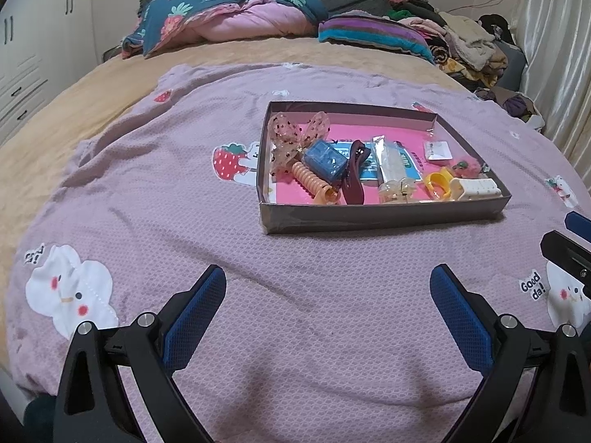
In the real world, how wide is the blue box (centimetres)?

The blue box: about 5.0cm.

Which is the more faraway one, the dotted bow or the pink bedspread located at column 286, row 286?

Probably the dotted bow.

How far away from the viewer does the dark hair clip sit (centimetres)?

It's roughly 26.4cm from the lens.

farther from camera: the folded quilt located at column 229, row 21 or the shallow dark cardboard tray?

Farther: the folded quilt

